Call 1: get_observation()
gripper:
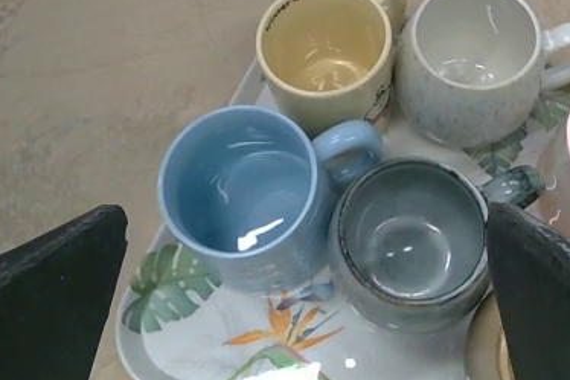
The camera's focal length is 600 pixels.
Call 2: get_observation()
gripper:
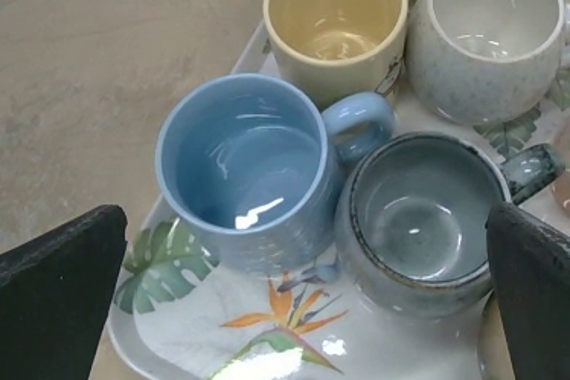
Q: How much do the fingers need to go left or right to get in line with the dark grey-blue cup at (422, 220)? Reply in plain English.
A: Approximately 0.061m right.
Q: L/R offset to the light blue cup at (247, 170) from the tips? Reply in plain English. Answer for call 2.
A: Roughly 0.048m left.
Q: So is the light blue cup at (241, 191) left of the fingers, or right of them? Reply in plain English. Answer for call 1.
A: I'd say left.
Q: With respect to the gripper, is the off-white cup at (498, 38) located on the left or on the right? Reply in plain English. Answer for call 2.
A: The off-white cup at (498, 38)? right.
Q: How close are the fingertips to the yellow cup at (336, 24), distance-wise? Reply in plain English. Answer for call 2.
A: roughly 0.256m
